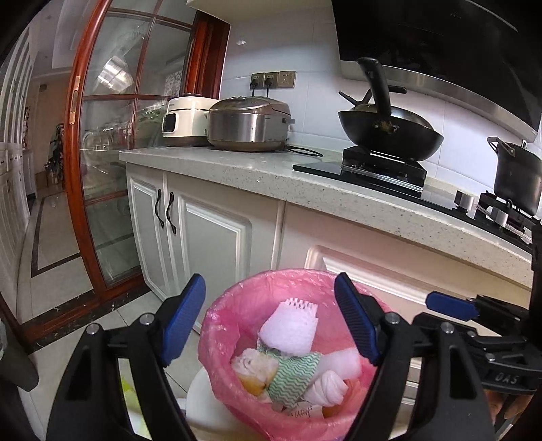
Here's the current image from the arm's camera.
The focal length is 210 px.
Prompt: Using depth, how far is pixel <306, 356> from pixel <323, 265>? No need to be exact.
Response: 16 cm

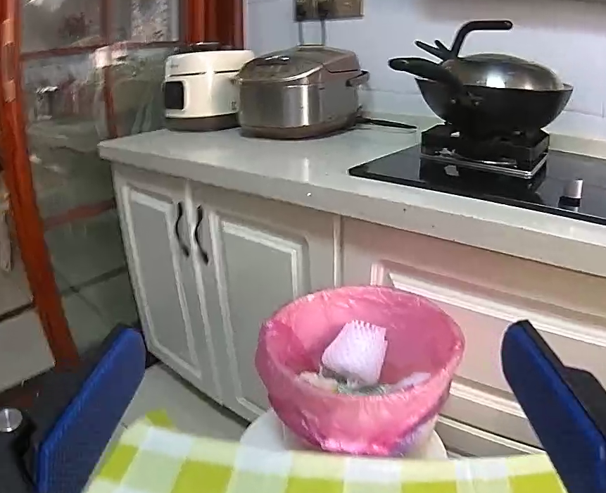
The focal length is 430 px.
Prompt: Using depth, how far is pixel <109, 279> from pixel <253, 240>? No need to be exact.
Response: 84 cm

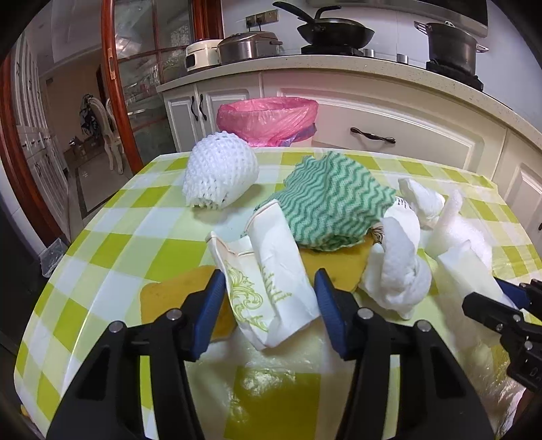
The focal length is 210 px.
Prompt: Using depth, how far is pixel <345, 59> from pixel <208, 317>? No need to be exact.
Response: 56 cm

